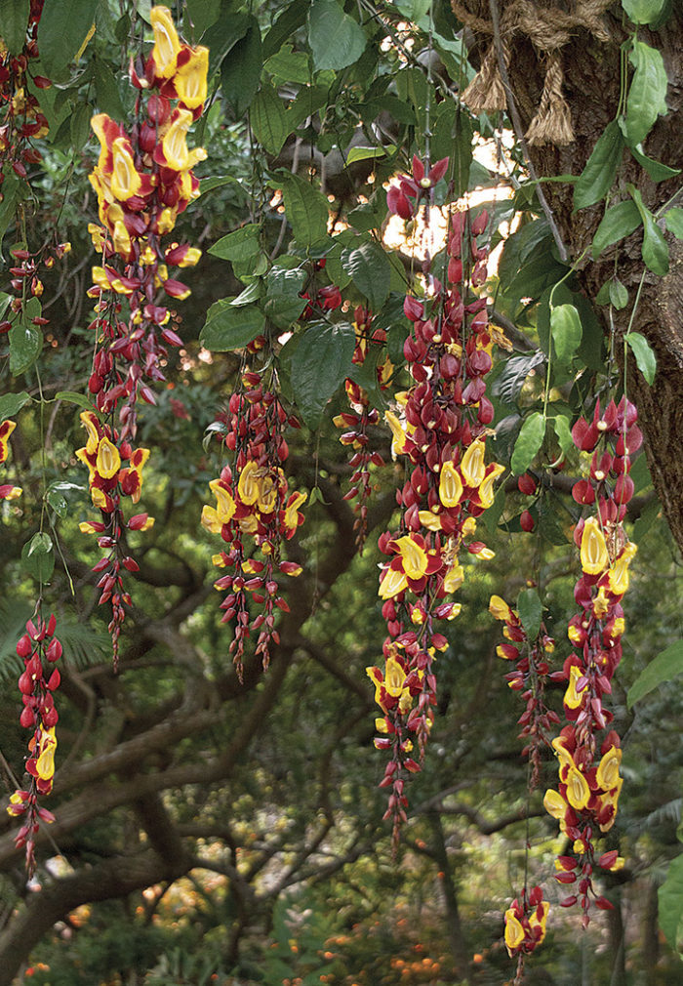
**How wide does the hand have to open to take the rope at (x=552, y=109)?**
0.03 meters

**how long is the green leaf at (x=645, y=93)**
0.09 meters

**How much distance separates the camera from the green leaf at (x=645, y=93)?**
1.23 meters

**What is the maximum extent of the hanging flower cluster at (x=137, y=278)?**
0.50 meters

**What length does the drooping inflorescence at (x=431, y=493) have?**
0.58 meters

